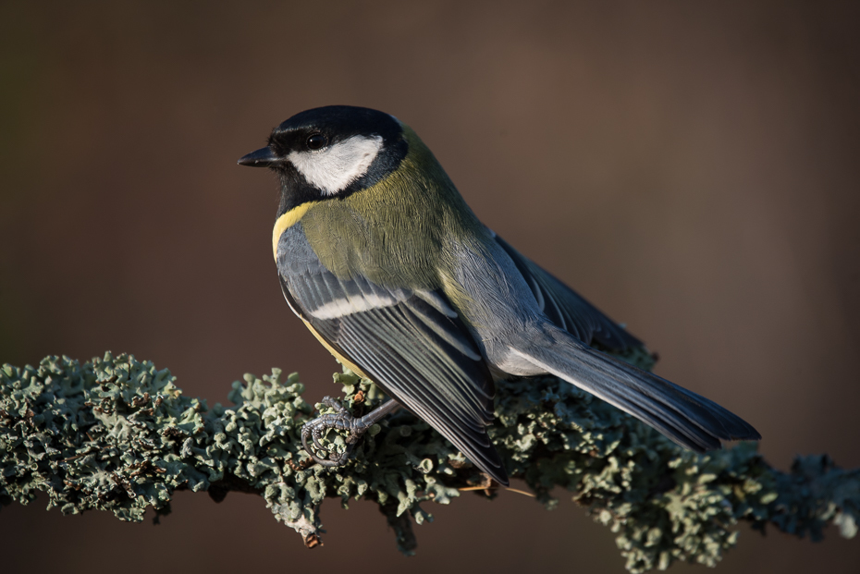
How much length does the bird have? I need it in mm. Reply in plain English.
My estimate is 128mm.
